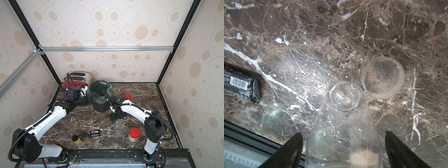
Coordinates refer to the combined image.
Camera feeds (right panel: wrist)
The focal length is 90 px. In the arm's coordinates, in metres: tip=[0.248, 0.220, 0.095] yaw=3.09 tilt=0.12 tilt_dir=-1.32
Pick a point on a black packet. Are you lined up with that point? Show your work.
Black packet: at (234, 82)
Going straight down, the gripper lands at: (345, 95)
Gap right in the picture ≈ -0.190 m
Gap up in the picture ≈ 0.024 m
Picture right, in the arm's axes = (cos(yaw), sin(yaw)) = (cos(3.09), sin(3.09)) = (-0.999, 0.052)
Picture up, in the arm's axes = (-sin(yaw), cos(yaw)) = (-0.052, -0.999)
Move = gap right × picture right + gap up × picture up = -0.190 × (-0.999, 0.052) + 0.024 × (-0.052, -0.999) = (0.189, -0.034) m
New position = tip + move = (0.248, 0.220) + (0.189, -0.034) = (0.437, 0.186) m
Length of the move = √(0.189² + (-0.034)²) = 0.192 m
Lined up (within 0.02 m)? 0.192 ≥ 0.02, so no
